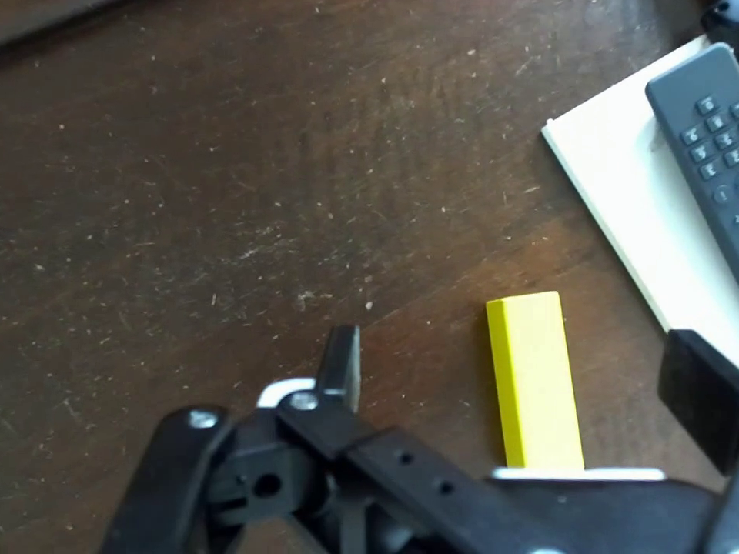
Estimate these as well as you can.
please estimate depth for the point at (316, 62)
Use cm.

Close to 27.8 cm.

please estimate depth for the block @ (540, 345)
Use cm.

Close to 24.8 cm.

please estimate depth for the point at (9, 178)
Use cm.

Close to 25.7 cm.

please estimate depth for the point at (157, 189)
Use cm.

Close to 26.4 cm.

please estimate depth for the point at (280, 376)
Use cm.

Close to 26.0 cm.

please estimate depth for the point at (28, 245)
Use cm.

Close to 25.5 cm.

